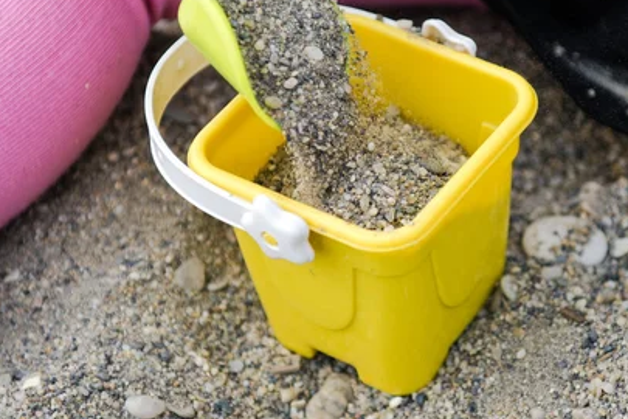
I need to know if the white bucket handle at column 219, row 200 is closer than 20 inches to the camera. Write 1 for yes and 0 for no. 0
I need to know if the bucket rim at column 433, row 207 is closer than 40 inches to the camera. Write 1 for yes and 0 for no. 1
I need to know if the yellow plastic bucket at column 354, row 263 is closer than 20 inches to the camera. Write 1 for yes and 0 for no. 0
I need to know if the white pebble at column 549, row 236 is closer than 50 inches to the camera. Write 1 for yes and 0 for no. 1
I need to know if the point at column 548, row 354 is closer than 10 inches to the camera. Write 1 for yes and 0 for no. 0
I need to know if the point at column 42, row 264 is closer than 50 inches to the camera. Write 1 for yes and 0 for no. 1
